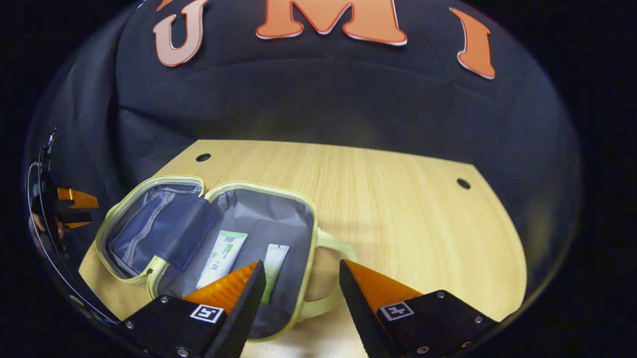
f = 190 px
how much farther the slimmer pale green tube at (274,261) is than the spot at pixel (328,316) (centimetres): 5
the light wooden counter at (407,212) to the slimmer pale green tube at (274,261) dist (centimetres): 29
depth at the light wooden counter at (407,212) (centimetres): 38
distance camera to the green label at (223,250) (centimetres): 25
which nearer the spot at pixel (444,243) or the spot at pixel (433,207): spot at pixel (444,243)
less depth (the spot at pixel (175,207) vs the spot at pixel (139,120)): spot at pixel (175,207)
